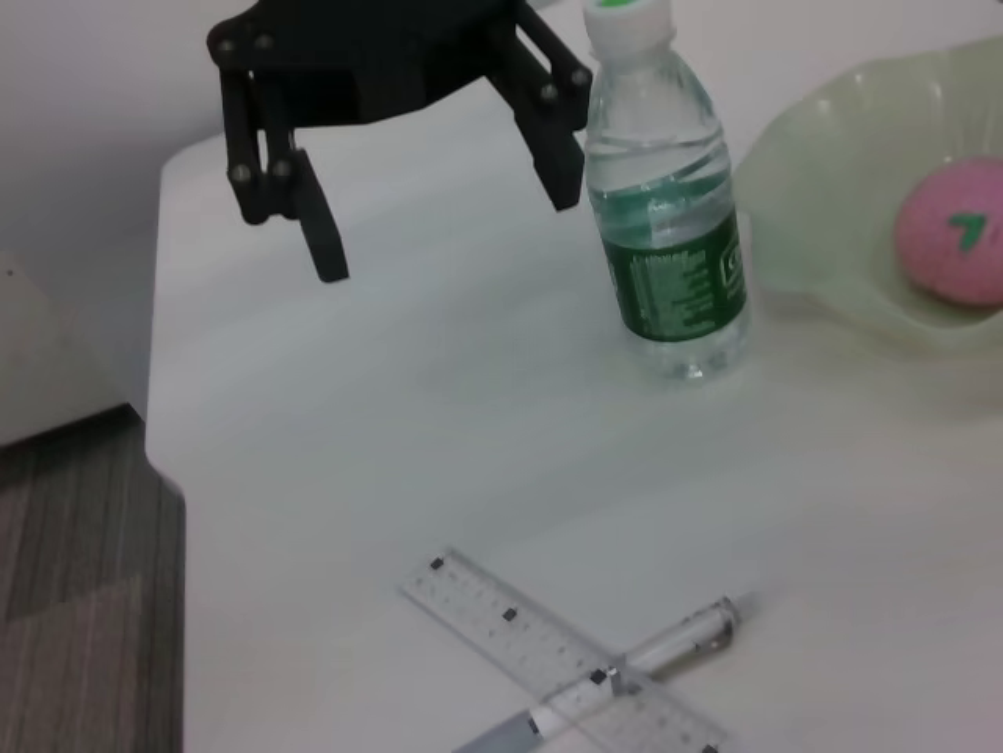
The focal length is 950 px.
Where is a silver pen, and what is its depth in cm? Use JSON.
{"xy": [706, 631], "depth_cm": 34.8}
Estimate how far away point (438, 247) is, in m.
0.60
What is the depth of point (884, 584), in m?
0.35
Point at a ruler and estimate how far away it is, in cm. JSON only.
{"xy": [541, 651], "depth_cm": 36.7}
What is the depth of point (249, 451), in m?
0.50
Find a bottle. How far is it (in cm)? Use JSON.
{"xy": [655, 149], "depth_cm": 37.7}
